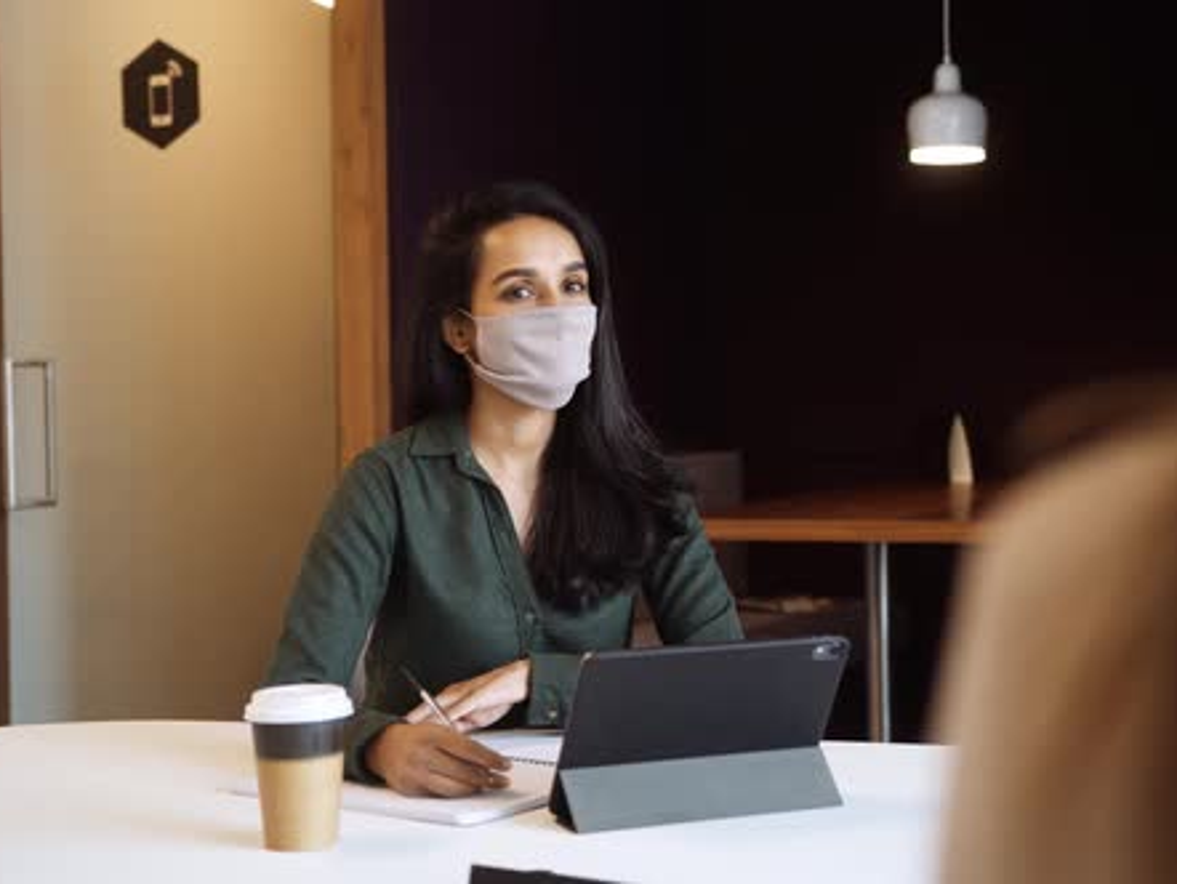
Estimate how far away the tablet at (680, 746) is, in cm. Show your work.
Endpoints: (562, 743), (828, 724)
Physical size ~ 23.4 cm
Size in pixels = sqrt((828 - 562)**2 + (743 - 724)**2) = 267 px
Focal length ~ 1890 px
Distance from the camera = focal length * physical size / size in pixels = 1890 * 23.4 / 267 = 165.6 cm
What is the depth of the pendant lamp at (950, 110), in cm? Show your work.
Endpoints: (947, 61), (947, 166)
Physical size ~ 29.4 cm
Size in pixels = 166 - 61 = 105 px
Distance from the camera = focal length * physical size / size in pixels = 1890 * 29.4 / 105 = 529.2 cm
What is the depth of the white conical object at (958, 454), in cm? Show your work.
Endpoints: (955, 414), (962, 486)
Physical size ~ 21.9 cm
Size in pixels = sqrt((962 - 955)**2 + (486 - 414)**2) = 72 px
Distance from the camera = focal length * physical size / size in pixels = 1890 * 21.9 / 72 = 574.9 cm
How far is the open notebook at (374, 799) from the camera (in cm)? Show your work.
Endpoints: (233, 793), (555, 734)
Physical size ~ 30.1 cm
Size in pixels = sqrt((555 - 233)**2 + (793 - 734)**2) = 327 px
Distance from the camera = focal length * physical size / size in pixels = 1890 * 30.1 / 327 = 174.0 cm
